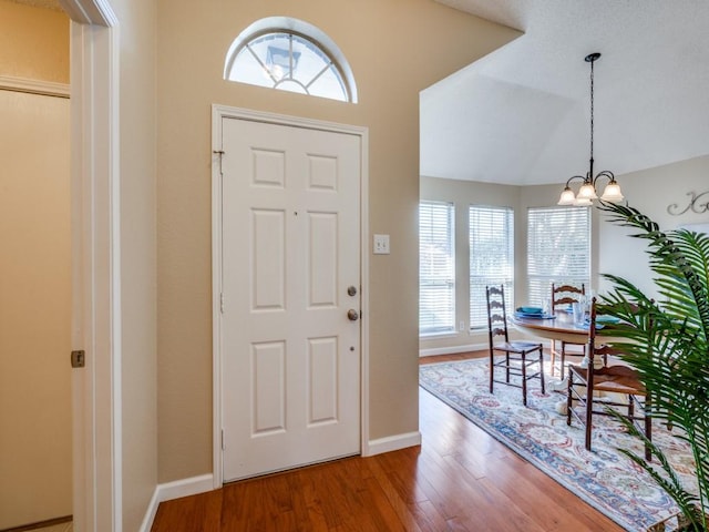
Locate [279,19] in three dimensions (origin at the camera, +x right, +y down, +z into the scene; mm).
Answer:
(-436, -1438, 1922)

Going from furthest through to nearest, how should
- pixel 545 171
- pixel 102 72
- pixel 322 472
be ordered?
pixel 545 171 → pixel 322 472 → pixel 102 72

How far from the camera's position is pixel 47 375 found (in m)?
1.56

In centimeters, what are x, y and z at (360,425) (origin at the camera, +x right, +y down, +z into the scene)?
(4, 101, 210)

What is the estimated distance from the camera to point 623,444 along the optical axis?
223cm

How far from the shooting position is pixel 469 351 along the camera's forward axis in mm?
4520

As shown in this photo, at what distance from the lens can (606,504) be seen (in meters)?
1.68

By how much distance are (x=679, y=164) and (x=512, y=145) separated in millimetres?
1747

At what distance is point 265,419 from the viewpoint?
6.22 ft

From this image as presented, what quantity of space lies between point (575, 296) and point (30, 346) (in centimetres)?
491

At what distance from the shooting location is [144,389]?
150 cm

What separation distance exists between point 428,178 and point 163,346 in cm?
362

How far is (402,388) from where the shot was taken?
85.9 inches

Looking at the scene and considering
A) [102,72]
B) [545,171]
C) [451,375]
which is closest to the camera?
[102,72]

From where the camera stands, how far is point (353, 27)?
203 centimetres

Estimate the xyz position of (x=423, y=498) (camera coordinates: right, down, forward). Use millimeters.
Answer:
(365, 1223, 1735)

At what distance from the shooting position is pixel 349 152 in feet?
6.68

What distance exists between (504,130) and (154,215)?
3.81 meters

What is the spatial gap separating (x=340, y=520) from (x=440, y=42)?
2.90 meters

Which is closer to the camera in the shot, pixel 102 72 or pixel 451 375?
pixel 102 72

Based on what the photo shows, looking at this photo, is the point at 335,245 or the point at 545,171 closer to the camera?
the point at 335,245

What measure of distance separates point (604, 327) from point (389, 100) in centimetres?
175

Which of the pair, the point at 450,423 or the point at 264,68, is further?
the point at 450,423
